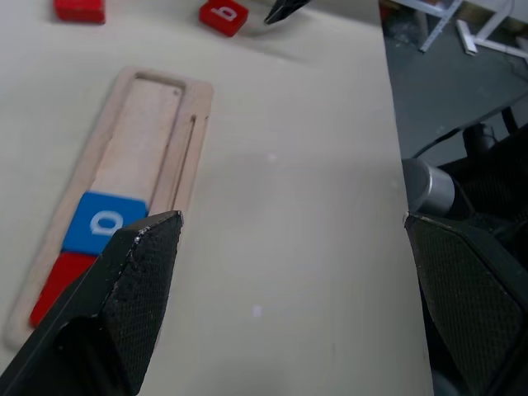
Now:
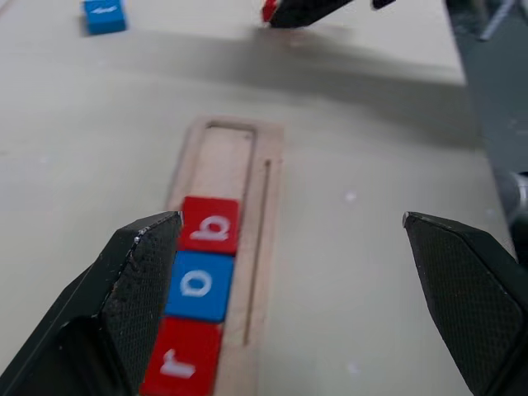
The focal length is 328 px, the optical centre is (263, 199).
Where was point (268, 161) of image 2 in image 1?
[194, 116]
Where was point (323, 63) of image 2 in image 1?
[260, 33]
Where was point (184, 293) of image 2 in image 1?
[92, 232]
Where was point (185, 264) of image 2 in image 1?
[96, 205]
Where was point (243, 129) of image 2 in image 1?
[172, 84]
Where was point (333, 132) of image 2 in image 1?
[262, 98]
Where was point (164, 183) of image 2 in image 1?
[83, 127]
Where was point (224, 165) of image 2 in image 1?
[149, 116]
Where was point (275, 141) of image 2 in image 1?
[203, 99]
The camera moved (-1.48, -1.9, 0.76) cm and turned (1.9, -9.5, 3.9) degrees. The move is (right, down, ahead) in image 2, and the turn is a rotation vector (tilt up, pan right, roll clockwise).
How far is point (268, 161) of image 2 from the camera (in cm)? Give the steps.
Match in image 1: (194, 116)
Lens distortion: small
With the camera's turn undone = (194, 116) rotated by (-1.9, 9.5, -3.9) degrees = (245, 132)
Disparity in y = 132 - 161 = -29 px
Pixels from centre = 132 - 199 = -67 px
Depth = (focal length * move down - pixels from centre * move ahead) / disparity = (328 * (-1.9) - (-67) * 0.76) / (-29) = (-623.2 - (-50.92)) / (-29) = -572.28 / (-29) = 19.7 cm
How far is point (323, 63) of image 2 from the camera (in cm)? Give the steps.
Match in image 1: (260, 33)
Lens distortion: small
With the camera's turn undone = (260, 33) rotated by (-1.9, 9.5, -3.9) degrees = (303, 44)
Disparity in x = 303 - 323 = -20 px
Pixels from centre = 303 - 263 = 40 px
Depth = (focal length * move right - pixels from centre * move ahead) / disparity = (328 * (-1.48) - 40 * 0.76) / (-20) = (-485.44 - 30.4) / (-20) = -515.84 / (-20) = 25.8 cm
